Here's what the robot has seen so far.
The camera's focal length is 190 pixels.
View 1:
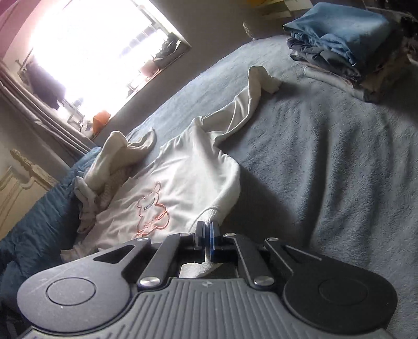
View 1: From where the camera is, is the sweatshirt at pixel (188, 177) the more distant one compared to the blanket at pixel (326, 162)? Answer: Yes
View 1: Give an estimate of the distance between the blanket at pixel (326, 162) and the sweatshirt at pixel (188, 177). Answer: 309 mm or so.
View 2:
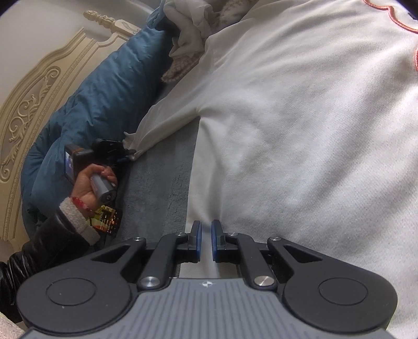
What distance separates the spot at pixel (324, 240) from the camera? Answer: Estimated at 76 mm.
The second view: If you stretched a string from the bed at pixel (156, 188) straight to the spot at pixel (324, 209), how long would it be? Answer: Best guess: 244 mm.
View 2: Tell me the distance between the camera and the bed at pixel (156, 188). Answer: Around 286 mm.
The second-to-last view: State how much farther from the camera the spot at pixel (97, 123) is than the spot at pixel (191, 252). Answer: 1686 mm, approximately.
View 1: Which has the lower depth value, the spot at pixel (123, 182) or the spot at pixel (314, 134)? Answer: Going with the spot at pixel (314, 134).
